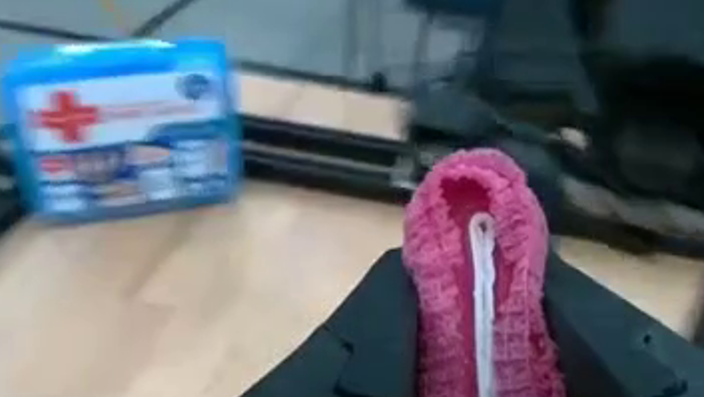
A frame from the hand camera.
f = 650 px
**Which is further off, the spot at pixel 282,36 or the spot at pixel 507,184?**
The spot at pixel 282,36

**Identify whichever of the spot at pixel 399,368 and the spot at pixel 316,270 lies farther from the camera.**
The spot at pixel 316,270

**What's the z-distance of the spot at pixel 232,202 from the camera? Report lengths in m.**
0.559 m

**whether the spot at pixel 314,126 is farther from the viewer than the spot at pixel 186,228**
Yes

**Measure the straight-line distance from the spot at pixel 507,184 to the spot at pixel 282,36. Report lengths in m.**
2.796 m

